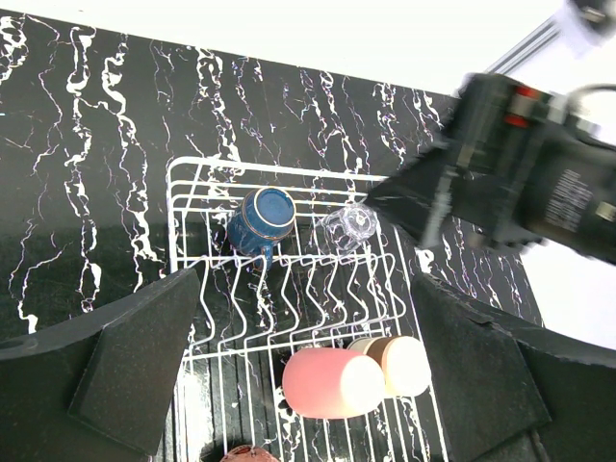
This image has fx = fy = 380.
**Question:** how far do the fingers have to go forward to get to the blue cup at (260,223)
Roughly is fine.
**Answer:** 19 cm from the fingertips.

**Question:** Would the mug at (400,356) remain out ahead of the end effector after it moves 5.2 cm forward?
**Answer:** Yes.

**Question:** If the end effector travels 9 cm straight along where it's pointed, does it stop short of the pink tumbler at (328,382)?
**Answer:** No.

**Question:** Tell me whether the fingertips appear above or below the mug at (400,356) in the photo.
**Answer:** The fingertips appear above the mug at (400,356) in the photo.

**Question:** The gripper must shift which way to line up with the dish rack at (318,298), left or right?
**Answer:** That's right.

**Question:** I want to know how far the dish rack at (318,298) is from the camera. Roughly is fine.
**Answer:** 52 cm or so.

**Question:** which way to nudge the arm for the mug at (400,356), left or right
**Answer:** Confirmed: right.

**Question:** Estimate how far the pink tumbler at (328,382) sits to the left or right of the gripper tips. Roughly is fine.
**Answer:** It's 2 cm to the right.

